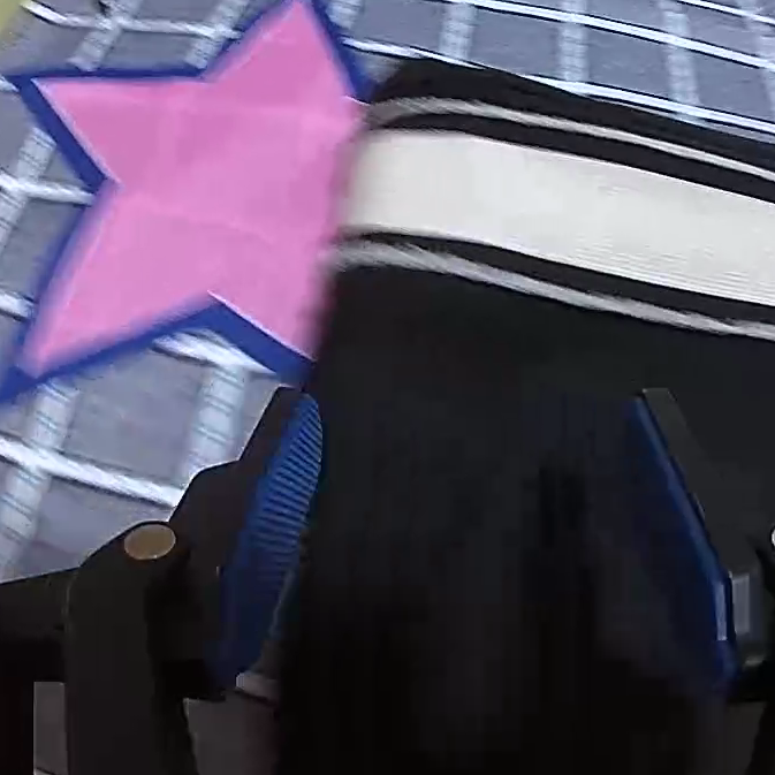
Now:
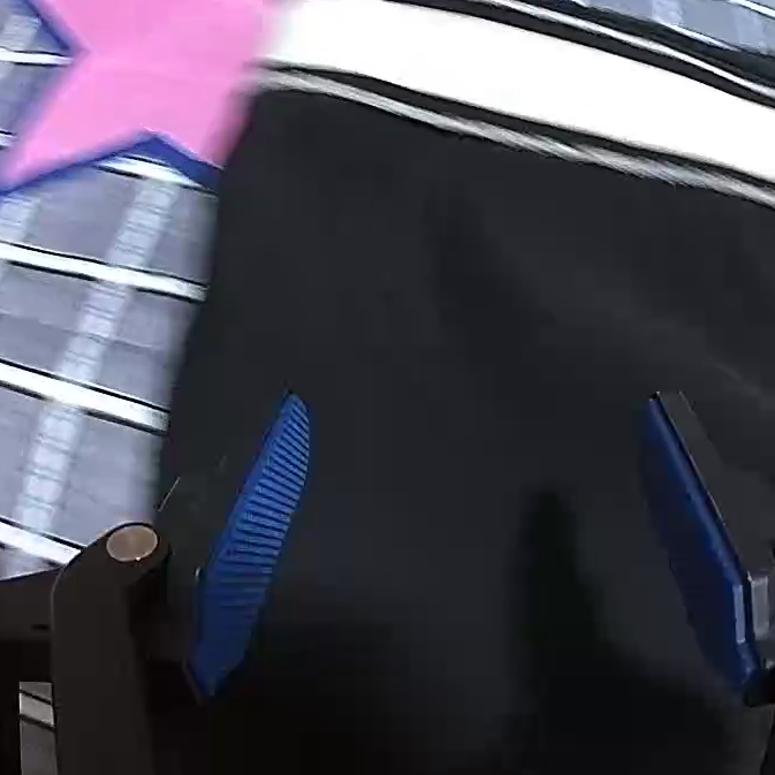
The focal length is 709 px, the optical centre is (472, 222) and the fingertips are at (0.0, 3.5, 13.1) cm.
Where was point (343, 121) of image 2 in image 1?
[464, 307]
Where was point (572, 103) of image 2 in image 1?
[717, 263]
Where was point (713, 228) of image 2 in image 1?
out of view
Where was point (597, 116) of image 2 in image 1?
[745, 278]
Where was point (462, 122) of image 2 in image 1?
[598, 297]
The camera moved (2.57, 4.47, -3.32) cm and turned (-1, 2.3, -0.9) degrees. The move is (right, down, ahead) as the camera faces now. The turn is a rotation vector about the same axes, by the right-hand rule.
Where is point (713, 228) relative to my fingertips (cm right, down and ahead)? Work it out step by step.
Match in image 1: out of view, so can't triangulate
Estimated depth ≈ 19.1 cm
Right of the camera ≈ 6.8 cm
Down from the camera ≈ 0.2 cm
Offset = (right, down, depth) − fingertips = (6.8, 0.2, 19.1) − (0.0, 3.5, 13.1) = (6.8, -3.3, 6.0) cm
Between the fingers? no
